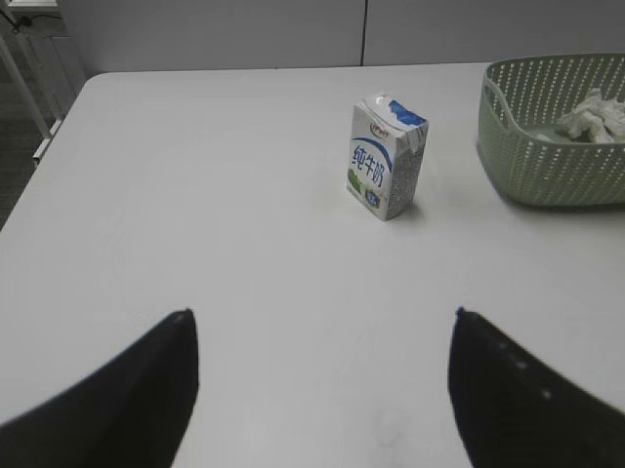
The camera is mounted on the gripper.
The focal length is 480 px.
What is the range offset of point 231,47 behind the milk carton at 384,157?
0.263m
How far does point 382,311 sit from point 206,383?
0.154m
Quick one: depth of point 350,327?
0.400m
What's the depth of point 206,383 in this frame?
0.365m
What's the camera depth reading for point 438,119?
0.626m
Report the depth value at point 479,243.
0.468m
Estimate the camera's range to point 404,161.
0.441m
Depth of point 382,311 from the viewer?
0.411m
